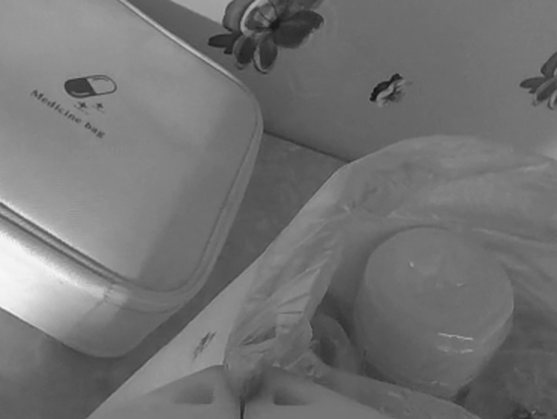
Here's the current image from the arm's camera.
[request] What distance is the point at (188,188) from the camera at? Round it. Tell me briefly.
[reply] Close to 0.39 m.
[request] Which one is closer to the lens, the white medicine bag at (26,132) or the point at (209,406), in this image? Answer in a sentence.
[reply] The point at (209,406) is closest.
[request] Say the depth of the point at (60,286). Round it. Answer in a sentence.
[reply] It's about 0.33 m away.
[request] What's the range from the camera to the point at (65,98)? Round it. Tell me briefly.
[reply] Around 0.37 m.
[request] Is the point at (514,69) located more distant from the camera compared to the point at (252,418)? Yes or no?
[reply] yes
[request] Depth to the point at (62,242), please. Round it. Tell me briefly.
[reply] Looks like 0.32 m.
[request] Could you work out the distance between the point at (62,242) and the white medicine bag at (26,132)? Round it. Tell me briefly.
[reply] Roughly 0.07 m.
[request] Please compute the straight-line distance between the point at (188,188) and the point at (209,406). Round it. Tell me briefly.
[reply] approx 0.32 m
